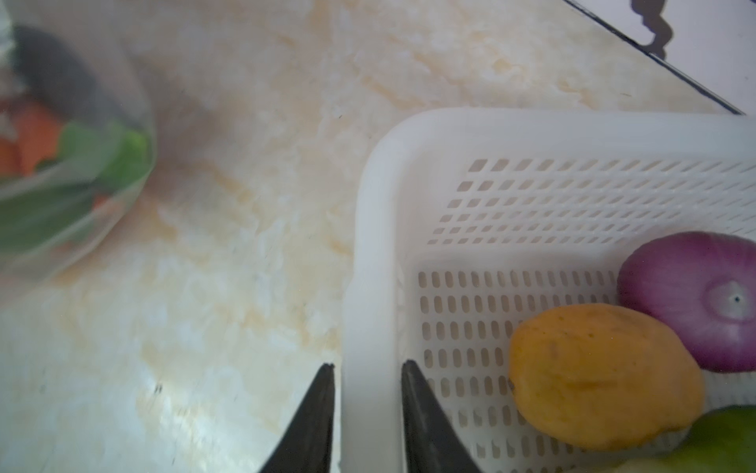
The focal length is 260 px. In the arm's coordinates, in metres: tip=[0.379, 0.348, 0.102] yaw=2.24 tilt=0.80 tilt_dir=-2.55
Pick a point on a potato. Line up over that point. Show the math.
Potato: pixel (607, 377)
Going straight down, the gripper lands at: (364, 376)
Offset right in the picture ~ 0.117 m
Offset up in the picture ~ -0.006 m
Picture right, in the arm's axes = (cos(yaw), sin(yaw)) = (cos(2.24), sin(2.24)) = (-0.620, 0.784)
Picture up, in the arm's axes = (-sin(yaw), cos(yaw)) = (-0.784, -0.620)
Move = offset right * picture right + offset up * picture up = 0.117 * (-0.620, 0.784) + (-0.006) * (-0.784, -0.620) = (-0.068, 0.095) m
Target = tip + move = (0.379, 0.348) + (-0.068, 0.095) = (0.311, 0.443) m
Length of the move = sqrt((-0.068)**2 + 0.095**2) = 0.117 m
Lined up to begin with (within 0.02 m)? 0.117 >= 0.02, so no
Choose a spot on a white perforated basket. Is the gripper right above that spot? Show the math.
White perforated basket: pixel (508, 204)
Going straight down, the gripper lands at: (364, 376)
Offset right in the picture ~ 0.081 m
Offset up in the picture ~ 0.074 m
Picture right, in the arm's axes = (cos(yaw), sin(yaw)) = (cos(2.24), sin(2.24)) = (-0.620, 0.784)
Picture up, in the arm's axes = (-sin(yaw), cos(yaw)) = (-0.784, -0.620)
Move = offset right * picture right + offset up * picture up = 0.081 * (-0.620, 0.784) + 0.074 * (-0.784, -0.620) = (-0.108, 0.018) m
Target = tip + move = (0.379, 0.348) + (-0.108, 0.018) = (0.271, 0.366) m
Length of the move = sqrt((-0.108)**2 + 0.018**2) = 0.109 m
Lined up (within 0.02 m)? 0.109 >= 0.02, so no
